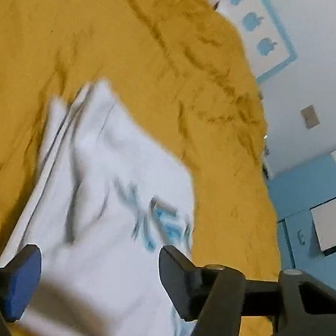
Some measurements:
The surface at (x=220, y=23) appears at a camera distance of 1.47 m.
In the comparison between the surface at (x=248, y=163) and the surface at (x=295, y=178), the closer to the camera is the surface at (x=248, y=163).
The distance between the camera and the surface at (x=229, y=109) comes out to 1.29 m.
The surface at (x=197, y=35) appears at a camera distance of 1.30 m.
Of the surface at (x=222, y=227) and the surface at (x=327, y=214), nearest the camera position is the surface at (x=222, y=227).
Going straight from the surface at (x=222, y=227) to the surface at (x=229, y=109) covers 0.70 m.
